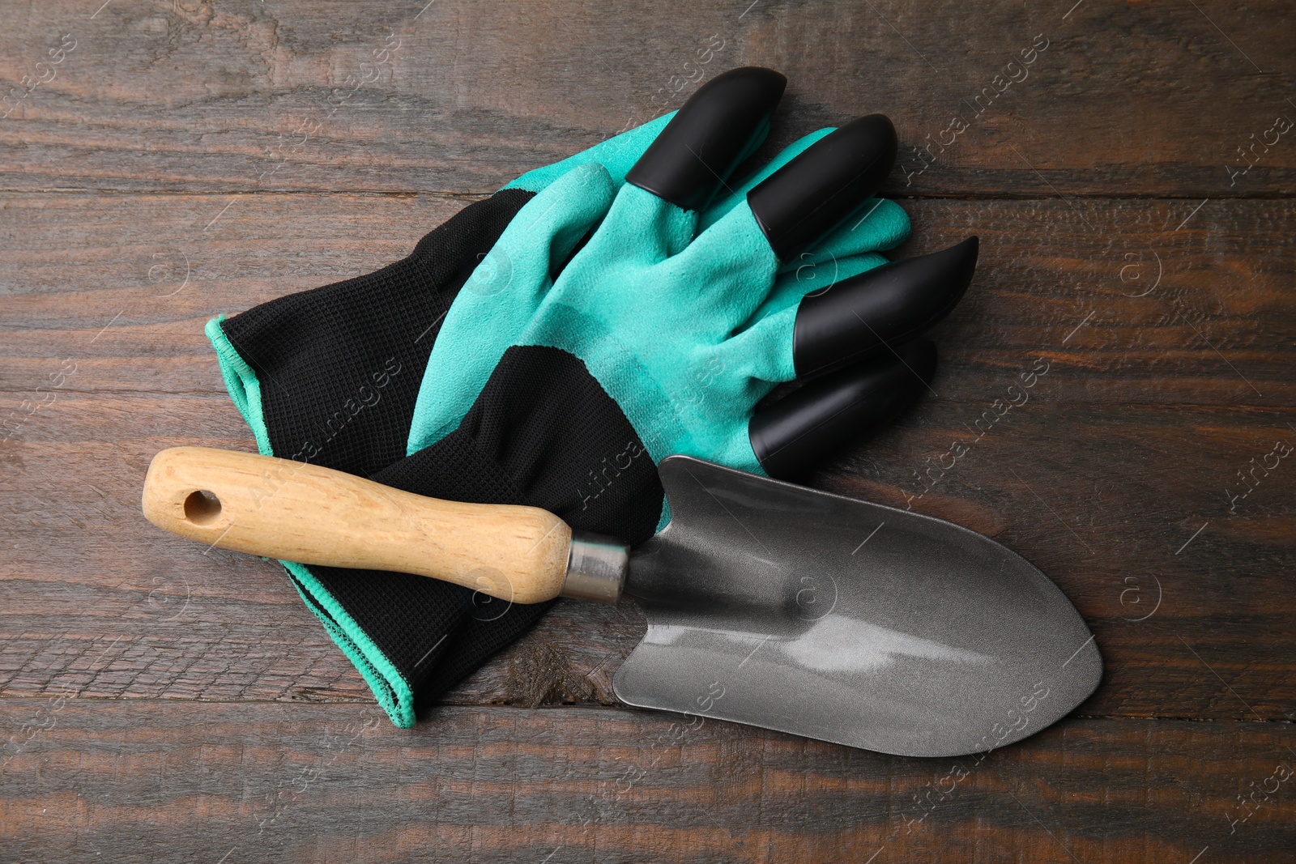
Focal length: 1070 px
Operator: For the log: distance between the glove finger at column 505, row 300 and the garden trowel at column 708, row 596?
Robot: Approximately 11.6cm
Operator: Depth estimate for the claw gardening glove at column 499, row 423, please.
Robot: Approximately 33.9cm
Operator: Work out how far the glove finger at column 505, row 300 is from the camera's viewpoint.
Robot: Approximately 34.4cm
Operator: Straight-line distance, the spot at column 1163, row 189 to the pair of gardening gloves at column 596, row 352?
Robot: Approximately 20.1cm
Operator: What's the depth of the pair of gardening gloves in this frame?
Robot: Approximately 34.4cm
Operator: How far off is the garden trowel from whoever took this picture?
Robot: Approximately 34.3cm
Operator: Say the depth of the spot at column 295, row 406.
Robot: Approximately 33.6cm
